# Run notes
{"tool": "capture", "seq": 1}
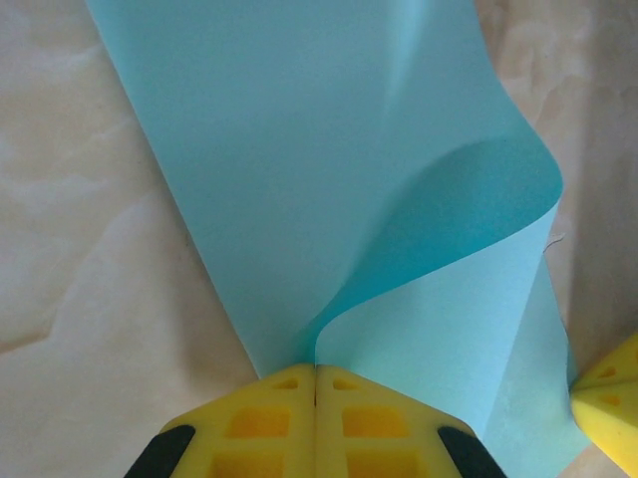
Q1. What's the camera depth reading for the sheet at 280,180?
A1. 89 millimetres

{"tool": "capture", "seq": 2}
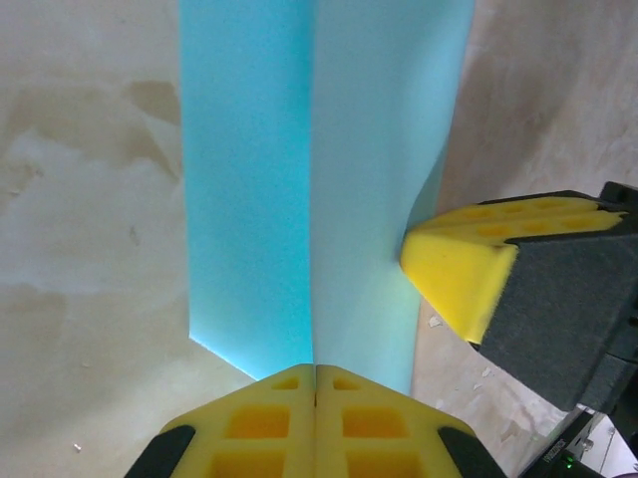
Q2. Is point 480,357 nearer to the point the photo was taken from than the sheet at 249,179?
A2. No

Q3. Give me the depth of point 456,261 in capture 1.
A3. 110 millimetres

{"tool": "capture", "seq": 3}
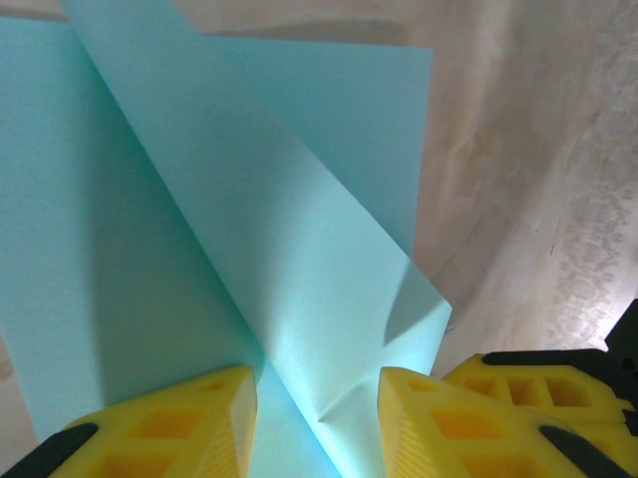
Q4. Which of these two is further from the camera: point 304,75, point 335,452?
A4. Point 335,452

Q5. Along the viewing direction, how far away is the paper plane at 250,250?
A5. 78 millimetres

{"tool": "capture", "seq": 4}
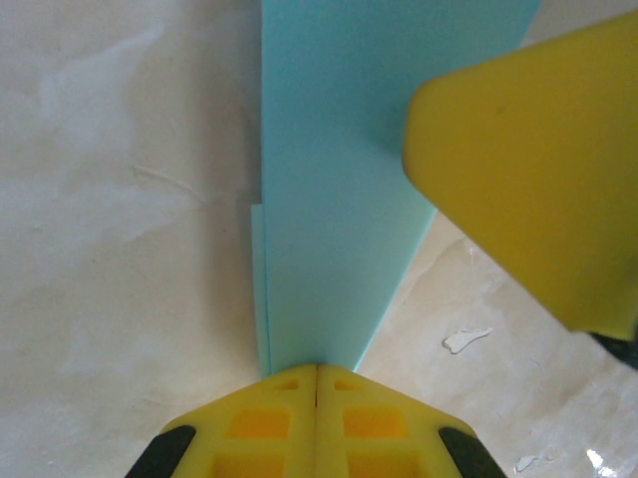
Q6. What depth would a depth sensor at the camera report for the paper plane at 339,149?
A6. 76 millimetres

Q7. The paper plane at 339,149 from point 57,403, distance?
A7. 72 millimetres

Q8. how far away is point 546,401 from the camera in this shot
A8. 136 millimetres

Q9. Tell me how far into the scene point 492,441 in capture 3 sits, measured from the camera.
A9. 60 millimetres

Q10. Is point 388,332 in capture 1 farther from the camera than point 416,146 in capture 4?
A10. Yes

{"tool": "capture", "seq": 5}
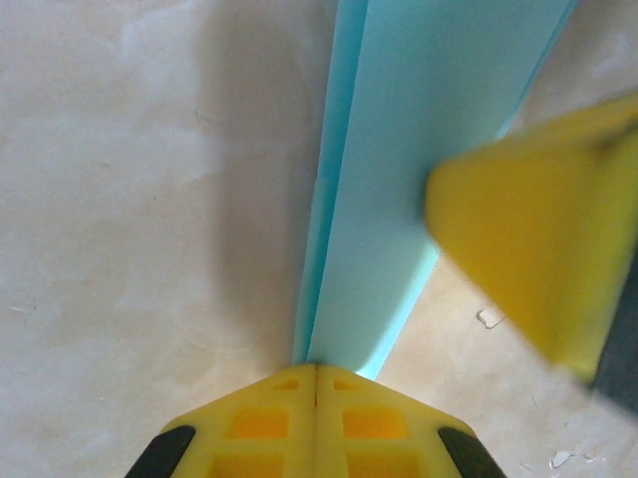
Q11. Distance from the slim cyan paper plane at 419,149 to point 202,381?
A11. 70 millimetres

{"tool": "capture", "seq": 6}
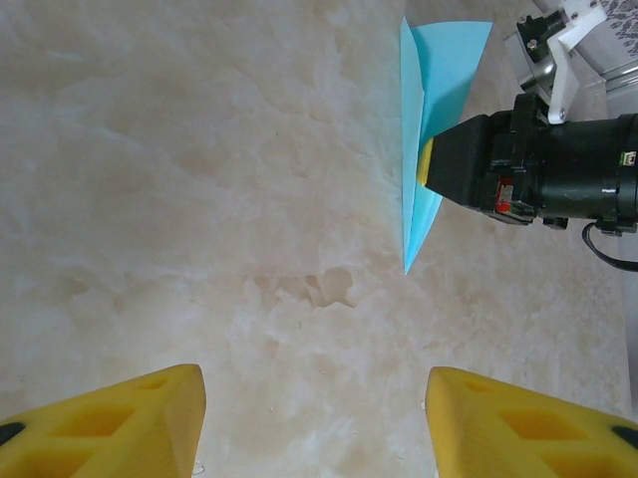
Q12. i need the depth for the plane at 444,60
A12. 316 millimetres

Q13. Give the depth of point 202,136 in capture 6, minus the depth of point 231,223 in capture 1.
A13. 134 millimetres

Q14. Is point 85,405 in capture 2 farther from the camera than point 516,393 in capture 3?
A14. No

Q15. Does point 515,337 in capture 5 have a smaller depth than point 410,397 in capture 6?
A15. Yes

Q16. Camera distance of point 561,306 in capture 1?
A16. 132 millimetres

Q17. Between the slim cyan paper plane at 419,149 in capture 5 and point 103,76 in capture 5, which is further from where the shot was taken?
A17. The slim cyan paper plane at 419,149 in capture 5

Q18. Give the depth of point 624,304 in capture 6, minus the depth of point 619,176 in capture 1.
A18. 468 millimetres

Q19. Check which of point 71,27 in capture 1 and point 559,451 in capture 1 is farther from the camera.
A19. Point 559,451 in capture 1

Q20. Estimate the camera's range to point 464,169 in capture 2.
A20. 158 millimetres

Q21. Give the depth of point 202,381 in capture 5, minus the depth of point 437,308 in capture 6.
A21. -241 millimetres

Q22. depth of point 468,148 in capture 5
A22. 91 millimetres

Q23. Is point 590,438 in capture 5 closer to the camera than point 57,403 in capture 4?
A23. No

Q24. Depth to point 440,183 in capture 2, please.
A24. 149 millimetres

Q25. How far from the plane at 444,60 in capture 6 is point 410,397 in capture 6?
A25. 268 millimetres

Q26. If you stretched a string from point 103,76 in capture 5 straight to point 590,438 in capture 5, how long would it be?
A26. 185 millimetres

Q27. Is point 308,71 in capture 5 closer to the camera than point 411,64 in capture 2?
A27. Yes

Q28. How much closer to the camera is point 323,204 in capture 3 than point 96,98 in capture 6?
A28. 106 millimetres

